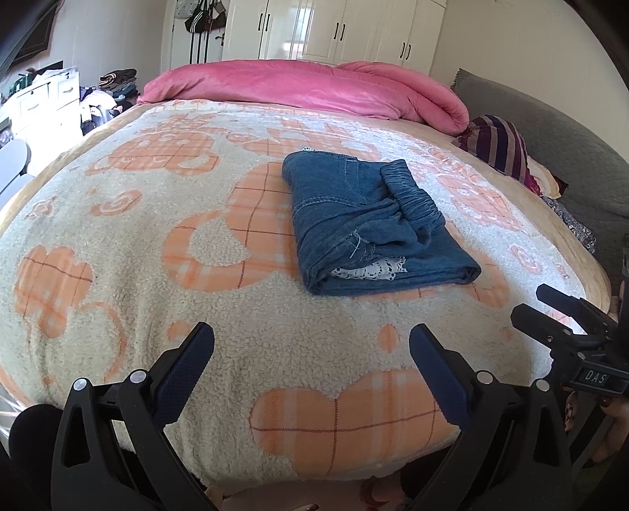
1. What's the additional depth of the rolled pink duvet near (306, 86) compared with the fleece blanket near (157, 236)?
Behind the fleece blanket near (157, 236), at a greater camera distance, sits the rolled pink duvet near (306, 86), by 51.3 centimeters.
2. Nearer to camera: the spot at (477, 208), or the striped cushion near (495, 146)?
In the comparison between the spot at (477, 208) and the striped cushion near (495, 146), the closer to the camera is the spot at (477, 208).
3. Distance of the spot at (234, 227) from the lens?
Seen from the camera, the spot at (234, 227) lies at a depth of 21.2 centimeters.
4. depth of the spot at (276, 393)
From where the picture was taken, the spot at (276, 393) is about 12.4 centimeters away.
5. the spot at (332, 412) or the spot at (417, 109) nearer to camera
Of the two, the spot at (332, 412) and the spot at (417, 109), the one nearest the camera is the spot at (332, 412).
